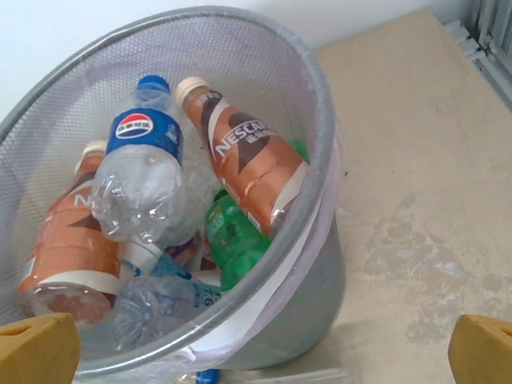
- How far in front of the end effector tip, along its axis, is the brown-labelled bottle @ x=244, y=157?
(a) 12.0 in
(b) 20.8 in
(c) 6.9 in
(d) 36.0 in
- c
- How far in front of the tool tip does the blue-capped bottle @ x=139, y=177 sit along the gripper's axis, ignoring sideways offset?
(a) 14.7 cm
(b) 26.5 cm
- a
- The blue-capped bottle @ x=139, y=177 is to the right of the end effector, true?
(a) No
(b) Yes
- a
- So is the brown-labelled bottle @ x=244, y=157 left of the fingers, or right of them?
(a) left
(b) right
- a
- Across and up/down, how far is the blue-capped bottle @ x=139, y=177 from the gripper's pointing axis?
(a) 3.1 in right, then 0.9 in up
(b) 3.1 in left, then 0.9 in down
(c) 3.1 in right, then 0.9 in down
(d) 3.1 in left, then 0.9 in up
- b
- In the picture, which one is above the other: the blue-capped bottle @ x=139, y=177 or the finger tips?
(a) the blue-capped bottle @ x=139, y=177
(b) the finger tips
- a
